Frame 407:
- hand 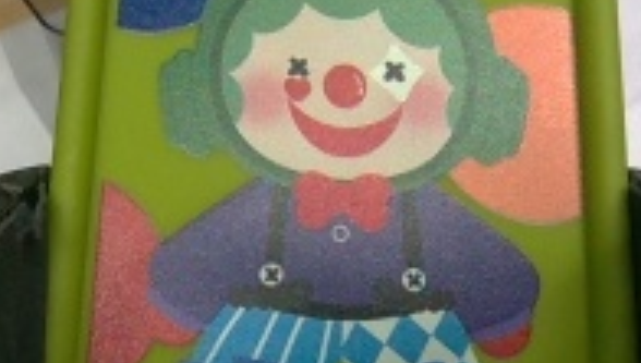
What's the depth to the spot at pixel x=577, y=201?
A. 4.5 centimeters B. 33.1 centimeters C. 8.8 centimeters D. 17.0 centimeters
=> C. 8.8 centimeters
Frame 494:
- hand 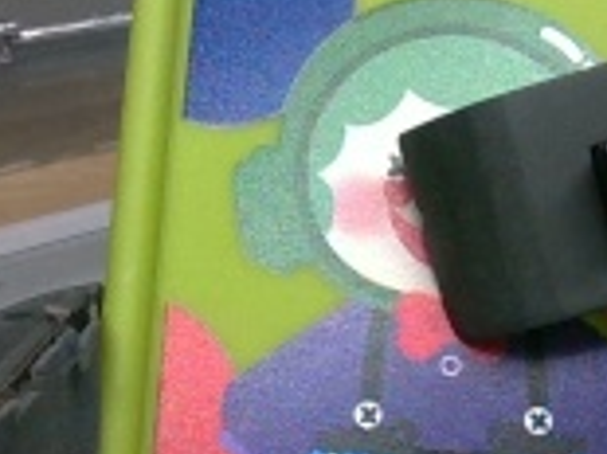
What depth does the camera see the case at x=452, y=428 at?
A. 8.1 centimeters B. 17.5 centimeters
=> A. 8.1 centimeters
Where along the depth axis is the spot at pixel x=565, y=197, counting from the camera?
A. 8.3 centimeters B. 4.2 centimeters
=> A. 8.3 centimeters
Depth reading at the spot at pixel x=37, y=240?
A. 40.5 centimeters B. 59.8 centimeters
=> A. 40.5 centimeters
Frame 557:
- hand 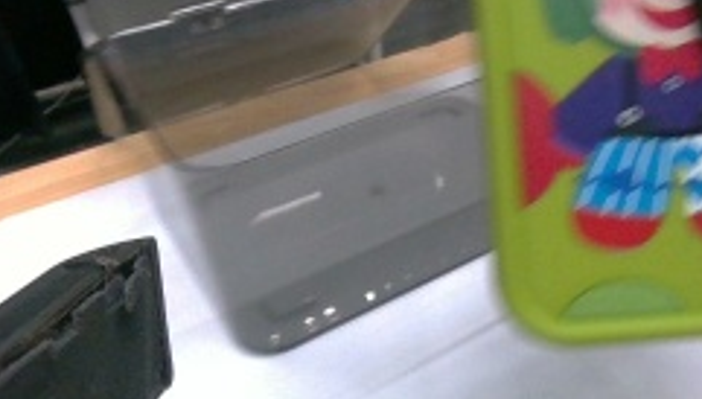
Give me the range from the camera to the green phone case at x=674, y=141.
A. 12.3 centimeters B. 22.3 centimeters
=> A. 12.3 centimeters
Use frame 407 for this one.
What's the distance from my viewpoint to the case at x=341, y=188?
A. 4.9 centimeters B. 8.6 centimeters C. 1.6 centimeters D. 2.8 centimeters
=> B. 8.6 centimeters
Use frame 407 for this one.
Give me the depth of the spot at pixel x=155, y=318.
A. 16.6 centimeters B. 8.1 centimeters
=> B. 8.1 centimeters
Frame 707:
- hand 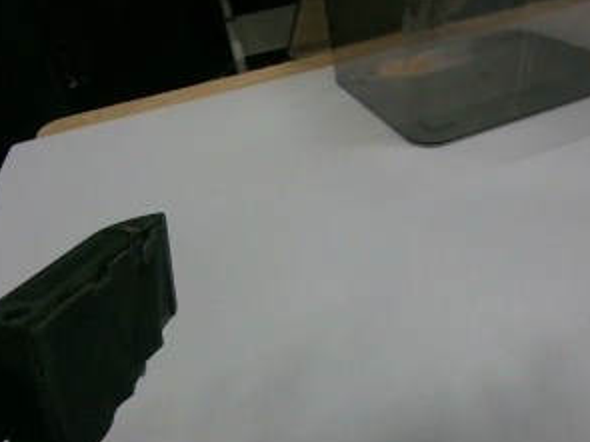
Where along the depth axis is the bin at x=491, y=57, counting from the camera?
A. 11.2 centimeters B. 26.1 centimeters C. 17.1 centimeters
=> B. 26.1 centimeters
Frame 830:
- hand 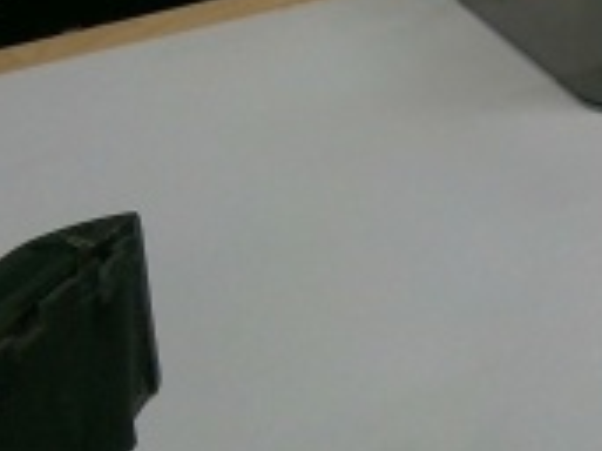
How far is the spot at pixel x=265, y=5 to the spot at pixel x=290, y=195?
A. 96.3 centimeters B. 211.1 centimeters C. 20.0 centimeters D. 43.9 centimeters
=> C. 20.0 centimeters
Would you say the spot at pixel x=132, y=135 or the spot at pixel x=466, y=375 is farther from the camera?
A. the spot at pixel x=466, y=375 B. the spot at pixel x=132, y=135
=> B. the spot at pixel x=132, y=135
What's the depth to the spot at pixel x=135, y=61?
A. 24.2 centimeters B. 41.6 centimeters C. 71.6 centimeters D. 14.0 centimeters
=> B. 41.6 centimeters
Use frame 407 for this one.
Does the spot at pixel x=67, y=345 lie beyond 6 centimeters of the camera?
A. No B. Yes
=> B. Yes
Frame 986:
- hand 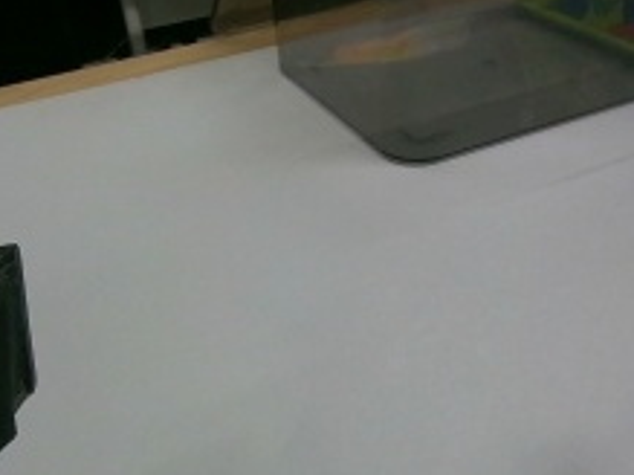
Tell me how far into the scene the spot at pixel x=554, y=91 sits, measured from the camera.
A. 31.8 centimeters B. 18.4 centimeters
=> A. 31.8 centimeters
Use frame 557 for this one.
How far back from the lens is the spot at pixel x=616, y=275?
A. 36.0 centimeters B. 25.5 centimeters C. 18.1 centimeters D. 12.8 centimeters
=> D. 12.8 centimeters
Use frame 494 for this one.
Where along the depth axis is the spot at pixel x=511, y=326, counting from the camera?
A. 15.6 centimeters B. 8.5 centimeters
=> B. 8.5 centimeters
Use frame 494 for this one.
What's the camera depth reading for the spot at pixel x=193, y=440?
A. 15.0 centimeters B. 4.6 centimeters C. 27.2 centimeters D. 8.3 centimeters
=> D. 8.3 centimeters
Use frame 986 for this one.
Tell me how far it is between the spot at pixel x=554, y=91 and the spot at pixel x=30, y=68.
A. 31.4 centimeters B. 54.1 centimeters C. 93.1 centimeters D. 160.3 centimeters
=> D. 160.3 centimeters
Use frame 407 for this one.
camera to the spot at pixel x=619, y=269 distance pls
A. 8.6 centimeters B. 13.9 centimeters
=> A. 8.6 centimeters
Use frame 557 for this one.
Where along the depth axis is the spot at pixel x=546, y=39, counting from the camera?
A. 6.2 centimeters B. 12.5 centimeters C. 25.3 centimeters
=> B. 12.5 centimeters
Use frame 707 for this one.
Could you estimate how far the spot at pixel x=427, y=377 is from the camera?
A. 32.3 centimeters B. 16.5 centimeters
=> B. 16.5 centimeters
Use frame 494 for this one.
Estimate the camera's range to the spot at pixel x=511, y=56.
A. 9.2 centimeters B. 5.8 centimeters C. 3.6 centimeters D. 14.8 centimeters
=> A. 9.2 centimeters
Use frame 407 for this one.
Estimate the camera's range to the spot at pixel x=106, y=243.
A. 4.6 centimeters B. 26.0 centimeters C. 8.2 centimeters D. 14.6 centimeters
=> C. 8.2 centimeters
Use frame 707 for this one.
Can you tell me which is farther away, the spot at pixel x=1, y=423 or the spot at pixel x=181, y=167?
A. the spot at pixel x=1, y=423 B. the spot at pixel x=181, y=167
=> B. the spot at pixel x=181, y=167
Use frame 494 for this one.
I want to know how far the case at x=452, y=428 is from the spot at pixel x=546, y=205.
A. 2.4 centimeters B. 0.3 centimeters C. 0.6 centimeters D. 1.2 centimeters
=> A. 2.4 centimeters
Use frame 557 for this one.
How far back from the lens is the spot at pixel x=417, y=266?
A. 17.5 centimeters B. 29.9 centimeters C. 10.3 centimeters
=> B. 29.9 centimeters
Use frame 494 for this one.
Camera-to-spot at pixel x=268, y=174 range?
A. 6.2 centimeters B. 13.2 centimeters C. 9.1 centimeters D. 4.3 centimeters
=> C. 9.1 centimeters
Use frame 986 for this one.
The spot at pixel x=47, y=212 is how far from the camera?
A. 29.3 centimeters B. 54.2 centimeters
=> A. 29.3 centimeters
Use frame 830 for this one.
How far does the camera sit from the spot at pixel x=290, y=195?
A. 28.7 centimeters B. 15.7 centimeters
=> A. 28.7 centimeters
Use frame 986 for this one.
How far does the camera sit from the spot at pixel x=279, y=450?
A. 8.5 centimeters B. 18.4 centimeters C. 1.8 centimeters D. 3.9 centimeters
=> B. 18.4 centimeters
